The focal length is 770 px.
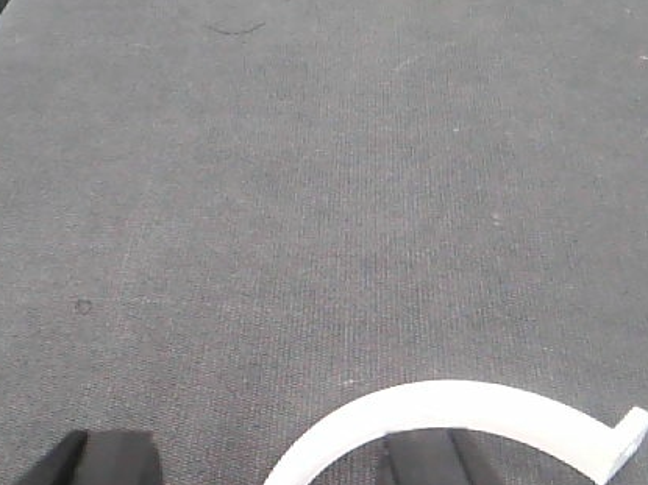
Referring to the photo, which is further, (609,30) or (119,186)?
(609,30)

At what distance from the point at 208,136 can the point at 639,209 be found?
237 millimetres

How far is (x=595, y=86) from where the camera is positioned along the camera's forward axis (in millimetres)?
487

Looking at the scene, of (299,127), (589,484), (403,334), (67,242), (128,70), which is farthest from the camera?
(128,70)

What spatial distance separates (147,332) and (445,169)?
0.188m

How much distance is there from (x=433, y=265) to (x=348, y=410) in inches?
4.22

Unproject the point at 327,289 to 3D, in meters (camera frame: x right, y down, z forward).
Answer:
(0.001, 0.022, 0.376)

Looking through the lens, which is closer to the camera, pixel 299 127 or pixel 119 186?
pixel 119 186

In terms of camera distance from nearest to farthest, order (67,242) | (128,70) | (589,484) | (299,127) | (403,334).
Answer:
1. (589,484)
2. (403,334)
3. (67,242)
4. (299,127)
5. (128,70)

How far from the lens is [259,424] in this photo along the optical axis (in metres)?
0.324

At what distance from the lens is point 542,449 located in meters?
0.316

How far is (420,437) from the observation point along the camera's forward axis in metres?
0.099

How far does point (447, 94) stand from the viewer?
48.3 cm

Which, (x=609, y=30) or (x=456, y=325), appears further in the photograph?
(x=609, y=30)

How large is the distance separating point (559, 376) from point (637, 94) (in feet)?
0.708

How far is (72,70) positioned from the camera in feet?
1.665

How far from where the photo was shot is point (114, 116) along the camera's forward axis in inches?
18.62

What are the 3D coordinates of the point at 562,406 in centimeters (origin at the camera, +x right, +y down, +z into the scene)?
(9.1, 6.3, 30.6)

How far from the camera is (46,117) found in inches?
18.62

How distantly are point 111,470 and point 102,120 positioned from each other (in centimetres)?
40.8

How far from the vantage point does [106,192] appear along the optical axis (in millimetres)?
425

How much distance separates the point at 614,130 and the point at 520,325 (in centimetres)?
15.7

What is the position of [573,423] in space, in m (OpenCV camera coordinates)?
(0.094, 0.069, 0.304)
